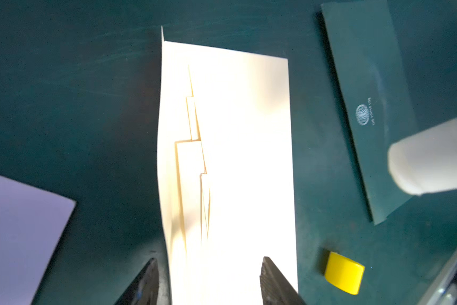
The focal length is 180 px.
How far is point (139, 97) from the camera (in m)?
0.129
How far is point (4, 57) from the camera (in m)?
0.108
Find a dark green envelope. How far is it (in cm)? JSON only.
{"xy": [371, 96], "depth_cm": 19.5}
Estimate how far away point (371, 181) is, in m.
0.193
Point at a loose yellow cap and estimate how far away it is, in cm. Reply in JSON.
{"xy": [343, 272], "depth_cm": 16.5}
